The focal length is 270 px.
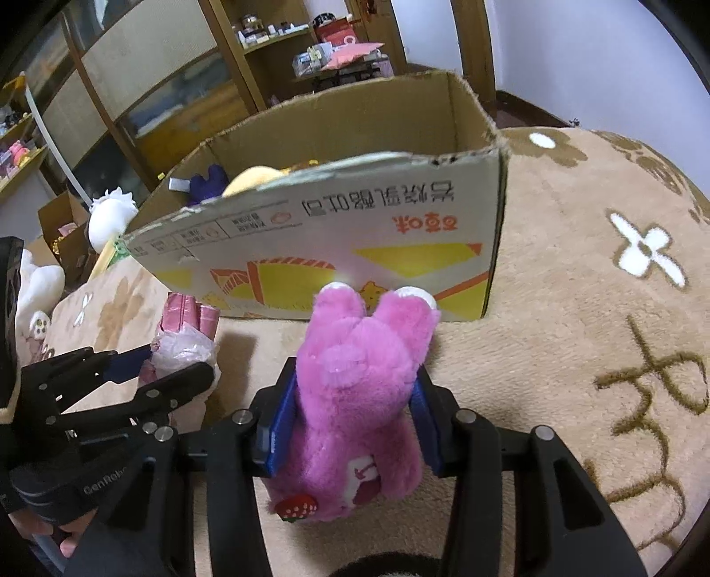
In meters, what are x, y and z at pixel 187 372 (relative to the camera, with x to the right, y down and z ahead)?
(-0.088, 0.041, 0.122)

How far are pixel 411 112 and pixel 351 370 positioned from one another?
190 mm

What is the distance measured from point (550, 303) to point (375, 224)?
0.12m

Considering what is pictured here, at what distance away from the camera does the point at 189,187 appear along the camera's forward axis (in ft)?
0.67

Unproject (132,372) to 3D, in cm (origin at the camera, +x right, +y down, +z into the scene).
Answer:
(-14.4, 5.1, 12.9)

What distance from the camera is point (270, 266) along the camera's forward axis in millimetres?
137

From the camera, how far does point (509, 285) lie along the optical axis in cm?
15.5

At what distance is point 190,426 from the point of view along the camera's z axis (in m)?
0.13

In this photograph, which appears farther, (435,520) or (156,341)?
(156,341)

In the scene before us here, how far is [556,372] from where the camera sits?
11.5 centimetres

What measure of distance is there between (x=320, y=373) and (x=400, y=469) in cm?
4.5

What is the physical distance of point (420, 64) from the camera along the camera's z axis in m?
1.32

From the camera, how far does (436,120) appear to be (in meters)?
0.17

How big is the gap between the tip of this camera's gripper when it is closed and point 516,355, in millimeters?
89

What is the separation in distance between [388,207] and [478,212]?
33 millimetres

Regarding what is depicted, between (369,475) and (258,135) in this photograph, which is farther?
(258,135)

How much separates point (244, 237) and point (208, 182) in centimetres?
13.9

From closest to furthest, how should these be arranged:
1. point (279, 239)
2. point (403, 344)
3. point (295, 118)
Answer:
point (403, 344)
point (279, 239)
point (295, 118)

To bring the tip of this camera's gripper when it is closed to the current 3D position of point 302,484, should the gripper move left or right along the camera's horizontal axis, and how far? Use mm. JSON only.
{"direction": "left", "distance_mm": 17}

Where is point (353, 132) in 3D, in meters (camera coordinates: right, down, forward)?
(-0.001, -0.132, 0.195)

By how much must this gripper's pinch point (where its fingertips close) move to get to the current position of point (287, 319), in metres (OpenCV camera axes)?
(-0.049, -0.018, 0.065)

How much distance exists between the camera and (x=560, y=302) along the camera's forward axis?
0.442 feet

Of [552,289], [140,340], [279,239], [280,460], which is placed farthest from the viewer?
[140,340]

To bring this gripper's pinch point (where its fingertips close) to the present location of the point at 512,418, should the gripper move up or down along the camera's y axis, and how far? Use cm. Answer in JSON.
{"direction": "down", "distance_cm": 2.6}

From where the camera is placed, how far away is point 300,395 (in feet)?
0.29

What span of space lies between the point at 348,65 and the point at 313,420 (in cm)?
103.6

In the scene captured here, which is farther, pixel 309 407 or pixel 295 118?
pixel 295 118
